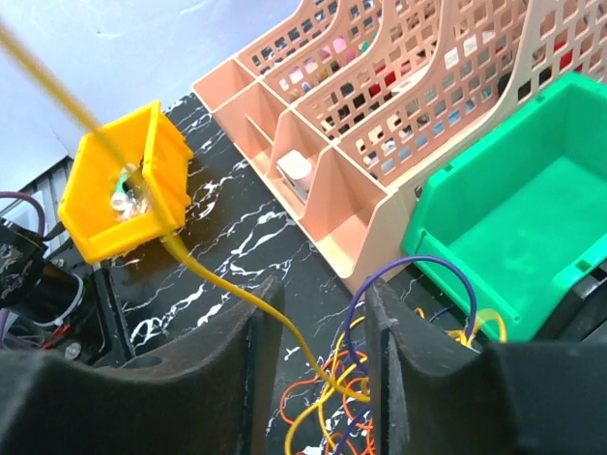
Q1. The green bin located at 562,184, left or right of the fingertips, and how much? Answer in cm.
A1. Right: 19.4 centimeters

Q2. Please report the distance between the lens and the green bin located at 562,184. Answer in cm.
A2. 35.2 centimeters

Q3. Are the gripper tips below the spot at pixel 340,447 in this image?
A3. No

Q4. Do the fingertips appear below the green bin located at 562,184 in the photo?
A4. Yes

